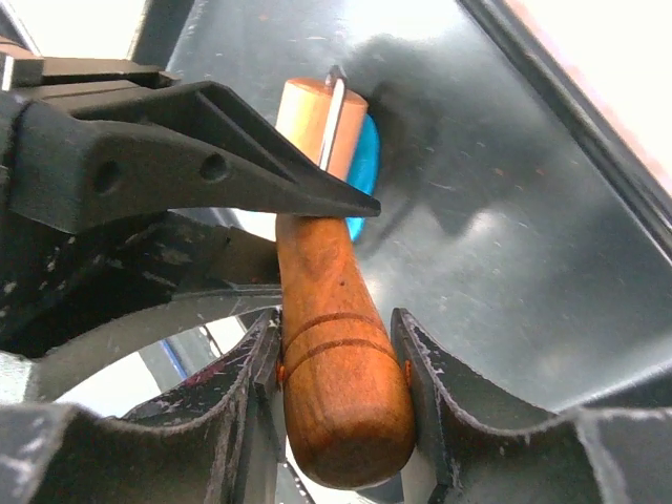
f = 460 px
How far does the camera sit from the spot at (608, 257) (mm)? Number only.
181
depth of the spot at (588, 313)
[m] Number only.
0.192
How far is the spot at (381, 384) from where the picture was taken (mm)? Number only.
101
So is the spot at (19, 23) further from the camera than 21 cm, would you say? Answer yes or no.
yes
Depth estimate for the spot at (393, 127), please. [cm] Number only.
22.8
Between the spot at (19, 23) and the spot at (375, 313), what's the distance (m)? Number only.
0.514
